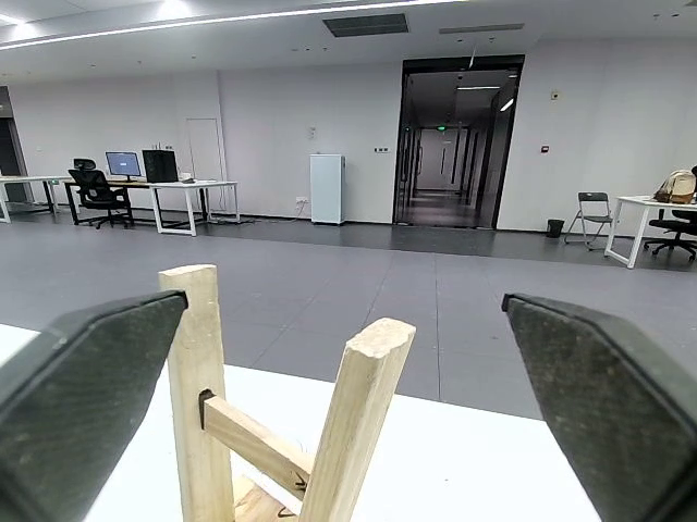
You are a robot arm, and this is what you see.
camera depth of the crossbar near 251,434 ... 18cm
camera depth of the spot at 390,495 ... 32cm
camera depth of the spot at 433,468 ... 36cm
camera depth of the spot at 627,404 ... 6cm
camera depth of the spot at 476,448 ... 38cm
